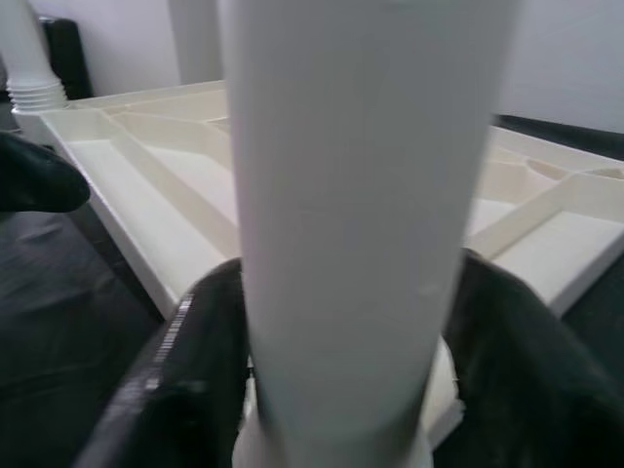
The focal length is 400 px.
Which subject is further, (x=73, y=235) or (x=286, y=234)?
(x=73, y=235)

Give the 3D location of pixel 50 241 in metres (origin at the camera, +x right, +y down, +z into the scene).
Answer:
(-0.168, 0.008, 0.251)

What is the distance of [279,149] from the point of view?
0.171 ft

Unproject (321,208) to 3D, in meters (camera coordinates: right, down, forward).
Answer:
(0.001, -0.003, 0.052)

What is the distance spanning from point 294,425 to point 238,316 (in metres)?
0.022

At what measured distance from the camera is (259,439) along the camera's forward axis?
7.5 cm

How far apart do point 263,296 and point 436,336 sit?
30mm

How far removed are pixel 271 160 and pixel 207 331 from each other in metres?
0.029

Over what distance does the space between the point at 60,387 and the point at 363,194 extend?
0.172 m

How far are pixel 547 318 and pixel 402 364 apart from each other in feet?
0.085

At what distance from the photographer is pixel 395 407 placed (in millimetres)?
66

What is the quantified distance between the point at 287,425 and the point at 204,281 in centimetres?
3.0

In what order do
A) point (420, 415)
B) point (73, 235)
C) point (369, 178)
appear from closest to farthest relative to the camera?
1. point (369, 178)
2. point (420, 415)
3. point (73, 235)

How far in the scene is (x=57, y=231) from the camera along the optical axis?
0.259 metres

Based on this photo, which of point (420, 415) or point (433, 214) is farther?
point (420, 415)

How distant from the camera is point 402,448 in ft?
0.237

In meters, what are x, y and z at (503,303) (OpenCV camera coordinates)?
(0.033, 0.013, 0.068)

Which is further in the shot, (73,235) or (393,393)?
(73,235)

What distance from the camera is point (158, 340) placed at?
2.38 inches

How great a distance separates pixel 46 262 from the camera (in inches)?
9.20

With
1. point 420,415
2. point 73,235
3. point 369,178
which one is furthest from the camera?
point 73,235

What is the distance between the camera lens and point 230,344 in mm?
63

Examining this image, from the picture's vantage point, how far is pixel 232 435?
0.062m
